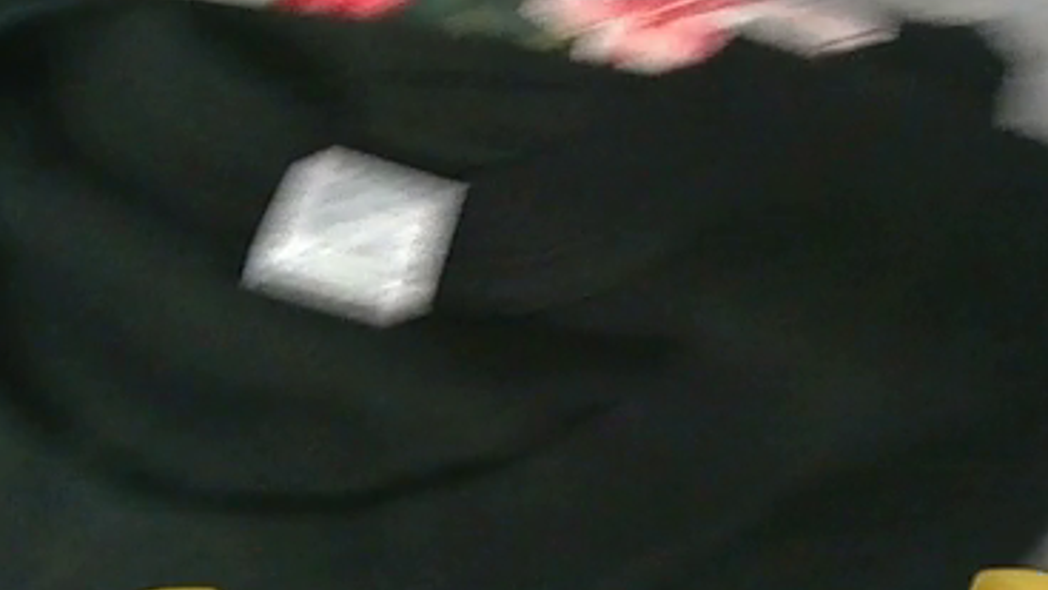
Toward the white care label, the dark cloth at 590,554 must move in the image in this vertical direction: up.
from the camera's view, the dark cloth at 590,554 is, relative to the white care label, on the right.
